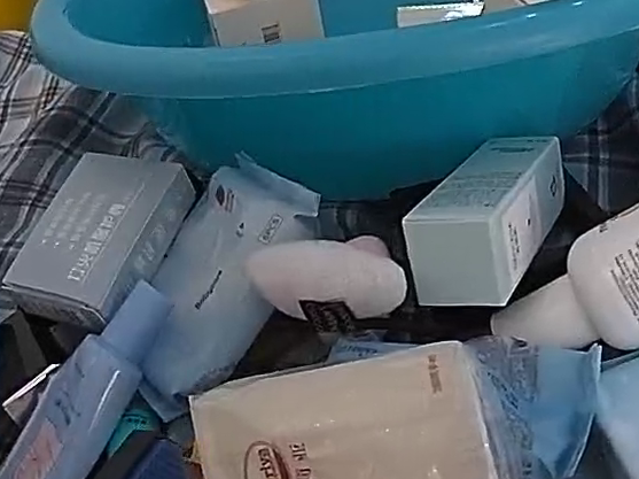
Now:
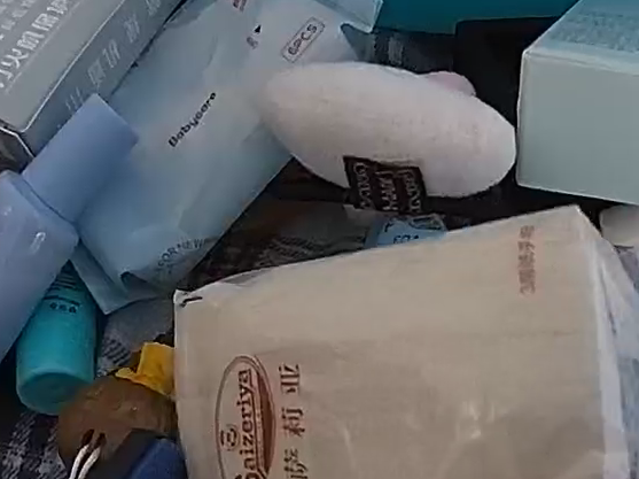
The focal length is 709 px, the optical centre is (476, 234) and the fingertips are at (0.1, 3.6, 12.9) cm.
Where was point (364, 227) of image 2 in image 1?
[327, 346]
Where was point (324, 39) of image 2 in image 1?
[284, 226]
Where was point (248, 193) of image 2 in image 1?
[252, 332]
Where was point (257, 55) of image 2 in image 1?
[244, 242]
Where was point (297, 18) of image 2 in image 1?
[266, 215]
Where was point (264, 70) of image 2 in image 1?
[247, 252]
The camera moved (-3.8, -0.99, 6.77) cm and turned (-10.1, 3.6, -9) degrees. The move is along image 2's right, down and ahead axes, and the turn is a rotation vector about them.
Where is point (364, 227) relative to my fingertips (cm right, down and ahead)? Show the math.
Match in image 1: (327, 346)
Lens distortion: small
With the camera's turn undone = (327, 346) rotated by (10.1, -3.6, 9) degrees = (275, 193)
Parallax in x = 275 - 364 = -89 px
Pixels from centre = 275 - 476 = -201 px
Depth = (focal length * move right - pixels from centre * move ahead) / parallax = (709 * (-3.8) - (-201) * 6.77) / (-89) = (-2694.2 - (-1360.77)) / (-89) = -1333.43 / (-89) = 15.0 cm
Right of the camera = (x - centre x) * depth / focal length = (364 - 476) * 15.0 / 709 = -2.4 cm
Down from the camera = (y - centre y) * depth / focal length = (227 - 234) * 15.0 / 709 = -0.1 cm
From the fingertips = (right, down, depth) - fingertips = (-2.4, -0.1, 15.0) - (0.1, 3.6, 12.9) = (-2.5, -3.7, 2.1) cm
Between the fingers? no
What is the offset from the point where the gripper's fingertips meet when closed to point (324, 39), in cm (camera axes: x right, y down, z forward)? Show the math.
Match in image 1: (284, 226)
Lens distortion: small
With the camera's turn undone = (284, 226) rotated by (10.1, -3.6, 9) degrees = (244, 63)
Parallax in x = 244 - 324 = -80 px
Pixels from centre = 244 - 476 = -232 px
Depth = (focal length * move right - pixels from centre * move ahead) / parallax = (709 * (-3.8) - (-232) * 6.77) / (-80) = (-2694.2 - (-1570.64)) / (-80) = -1123.56 / (-80) = 14.0 cm
Right of the camera ≈ -3.2 cm
Down from the camera ≈ -4.0 cm
From the fingertips = (right, down, depth) - fingertips = (-3.2, -4.0, 14.0) - (0.1, 3.6, 12.9) = (-3.3, -7.6, 1.1) cm
Between the fingers? no
